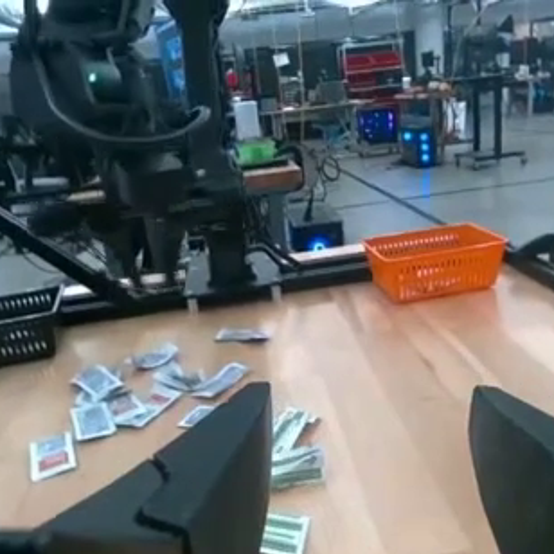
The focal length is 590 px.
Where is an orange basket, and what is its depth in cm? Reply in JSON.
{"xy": [441, 261], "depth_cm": 68.1}
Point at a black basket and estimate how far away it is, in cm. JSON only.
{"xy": [4, 333], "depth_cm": 63.0}
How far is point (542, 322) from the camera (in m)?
0.59
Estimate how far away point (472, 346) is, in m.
0.56
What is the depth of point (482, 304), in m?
0.66
